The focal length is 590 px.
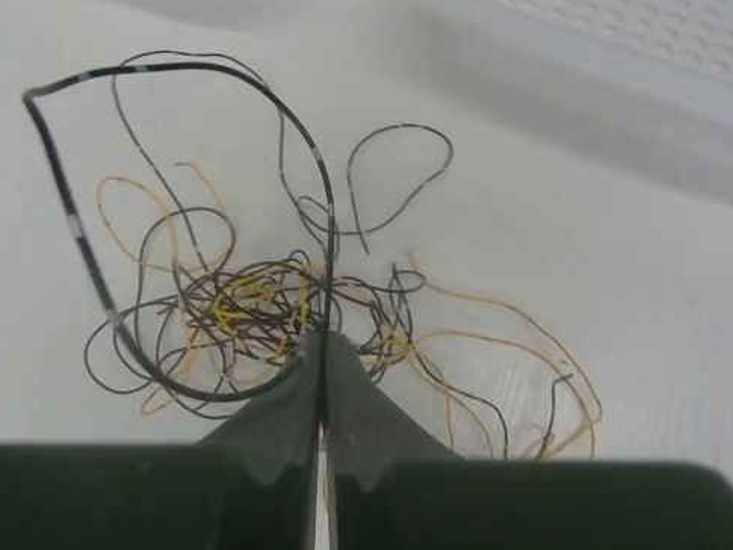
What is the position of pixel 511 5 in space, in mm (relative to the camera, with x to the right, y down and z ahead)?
(87, -163, 364)

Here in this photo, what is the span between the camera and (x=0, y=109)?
1.273ft

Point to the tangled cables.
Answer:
[241,299]

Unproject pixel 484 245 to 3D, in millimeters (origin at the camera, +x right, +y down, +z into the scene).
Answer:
(68, -17, 348)

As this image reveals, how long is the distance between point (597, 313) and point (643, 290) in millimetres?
28

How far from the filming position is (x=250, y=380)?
34.6 cm

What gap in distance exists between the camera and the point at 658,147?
0.35m

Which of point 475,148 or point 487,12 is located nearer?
point 487,12

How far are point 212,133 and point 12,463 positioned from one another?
363mm

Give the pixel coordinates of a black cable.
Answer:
(312, 148)

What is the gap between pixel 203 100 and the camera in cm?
37.6

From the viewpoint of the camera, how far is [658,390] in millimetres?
328

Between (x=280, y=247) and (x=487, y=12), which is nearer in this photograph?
(x=487, y=12)

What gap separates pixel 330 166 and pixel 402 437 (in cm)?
29.4

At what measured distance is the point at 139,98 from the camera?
380 mm

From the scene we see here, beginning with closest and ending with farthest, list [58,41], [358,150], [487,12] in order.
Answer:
[487,12]
[358,150]
[58,41]

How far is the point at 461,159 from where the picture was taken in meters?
0.36

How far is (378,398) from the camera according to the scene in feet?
0.33

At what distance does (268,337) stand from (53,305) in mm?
144
